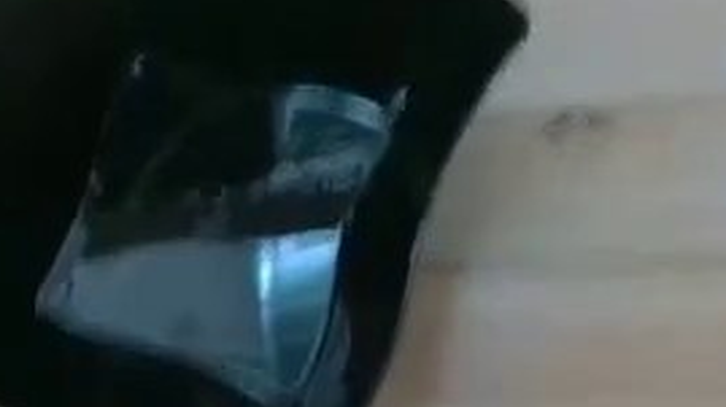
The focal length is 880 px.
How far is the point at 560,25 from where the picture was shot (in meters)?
0.16

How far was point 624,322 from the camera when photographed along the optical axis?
146 mm

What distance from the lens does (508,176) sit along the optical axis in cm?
15.4

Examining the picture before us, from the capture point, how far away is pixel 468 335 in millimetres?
149

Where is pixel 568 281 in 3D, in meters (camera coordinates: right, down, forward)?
(0.033, 0.013, 0.149)

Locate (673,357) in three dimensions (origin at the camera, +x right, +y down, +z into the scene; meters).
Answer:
(0.048, 0.025, 0.144)

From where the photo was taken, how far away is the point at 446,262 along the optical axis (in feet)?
0.50

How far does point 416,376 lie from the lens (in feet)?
0.49

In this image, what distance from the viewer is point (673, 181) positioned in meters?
0.15

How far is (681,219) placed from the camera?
149 millimetres

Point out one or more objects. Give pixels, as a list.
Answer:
- wavy-edged square plate (187, 214)

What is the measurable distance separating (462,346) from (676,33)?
62 millimetres
